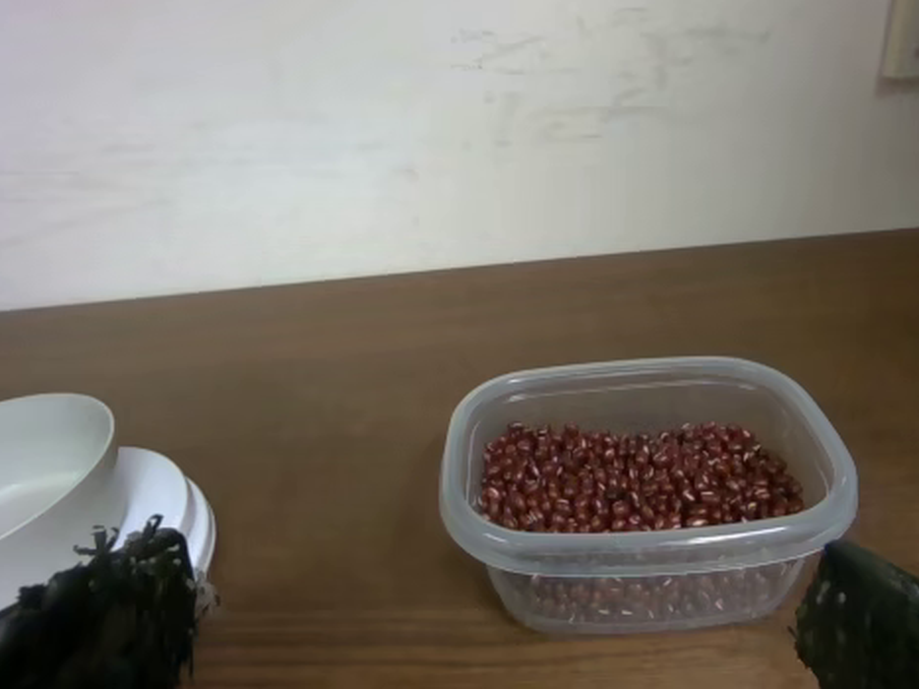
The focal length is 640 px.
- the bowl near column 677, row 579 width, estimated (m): 0.154
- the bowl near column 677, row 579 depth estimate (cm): 23.6
